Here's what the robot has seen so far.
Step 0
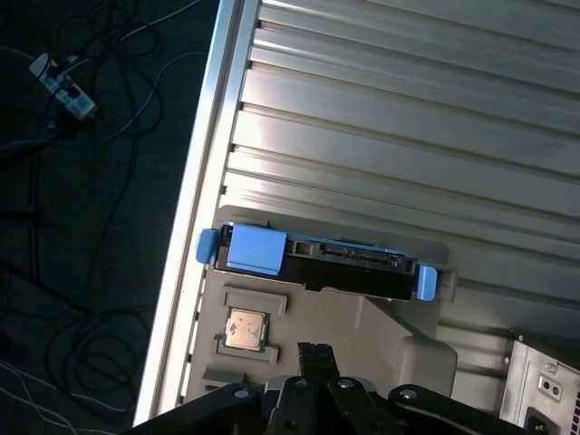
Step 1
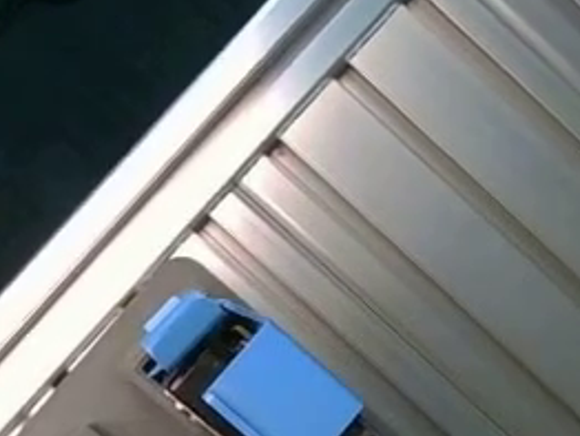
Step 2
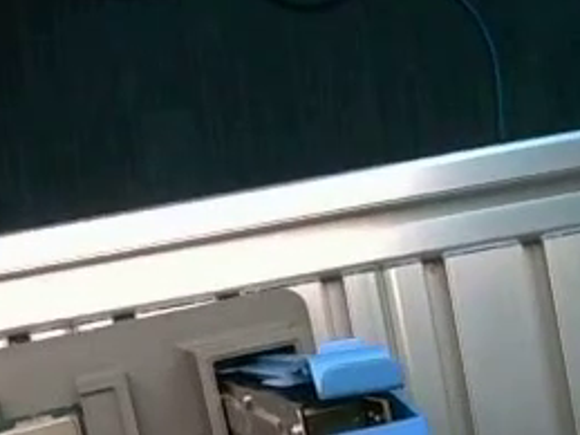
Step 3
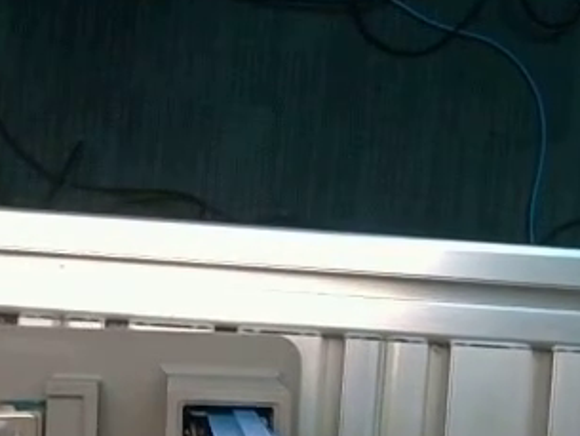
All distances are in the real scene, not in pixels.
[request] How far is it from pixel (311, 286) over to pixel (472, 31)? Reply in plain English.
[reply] Taking depth into account, pixel (311, 286) and pixel (472, 31) are 97.4 cm apart.
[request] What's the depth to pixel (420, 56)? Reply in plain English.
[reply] Measured from the camera, pixel (420, 56) is 115.7 cm away.
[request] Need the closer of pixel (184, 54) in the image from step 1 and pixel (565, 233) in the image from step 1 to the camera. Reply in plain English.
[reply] Of pixel (565, 233) in the image from step 1 and pixel (184, 54) in the image from step 1, the one nearer the lens is pixel (565, 233) in the image from step 1.
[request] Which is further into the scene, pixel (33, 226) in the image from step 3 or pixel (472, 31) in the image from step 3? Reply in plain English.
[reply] Of the pair pixel (33, 226) in the image from step 3 and pixel (472, 31) in the image from step 3, the one farther out is pixel (472, 31) in the image from step 3.
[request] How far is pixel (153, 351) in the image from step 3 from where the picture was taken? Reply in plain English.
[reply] The picture puts pixel (153, 351) in the image from step 3 at a depth of 26.0 cm.
